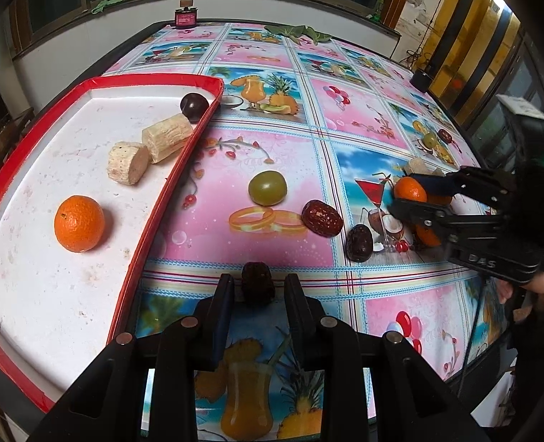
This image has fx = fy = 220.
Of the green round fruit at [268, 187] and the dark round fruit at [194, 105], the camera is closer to the green round fruit.
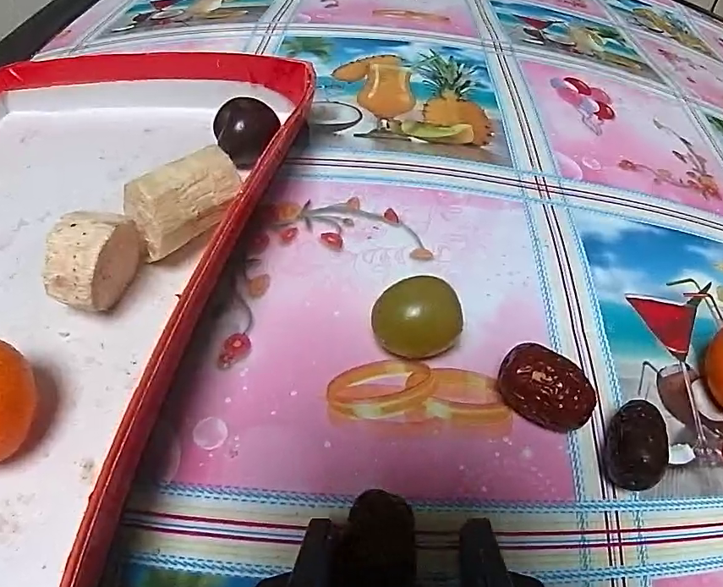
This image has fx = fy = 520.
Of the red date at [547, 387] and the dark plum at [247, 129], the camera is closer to the red date.
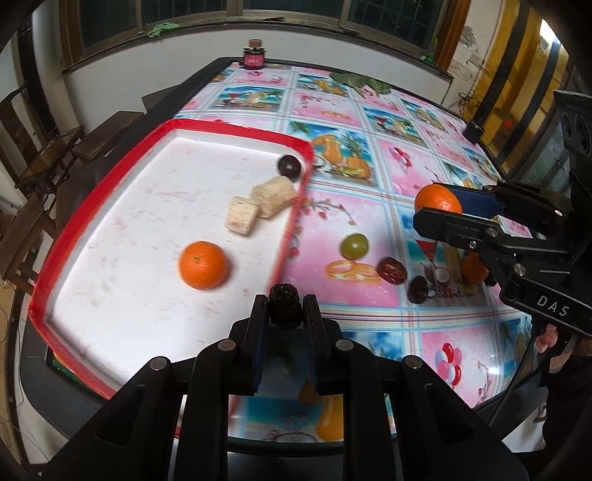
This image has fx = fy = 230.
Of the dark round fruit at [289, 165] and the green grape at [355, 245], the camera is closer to the green grape.
